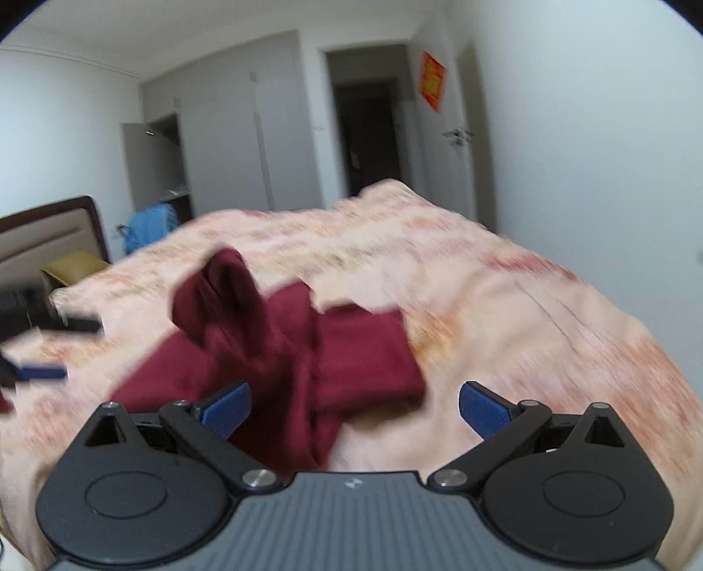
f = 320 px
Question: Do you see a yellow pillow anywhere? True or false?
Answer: True

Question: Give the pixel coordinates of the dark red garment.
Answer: 308,352

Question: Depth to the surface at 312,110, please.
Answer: About 2.58 m

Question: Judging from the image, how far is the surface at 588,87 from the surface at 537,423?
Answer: About 1.77 m

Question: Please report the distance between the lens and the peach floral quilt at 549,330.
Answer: About 0.27 m

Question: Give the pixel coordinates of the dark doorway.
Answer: 369,132

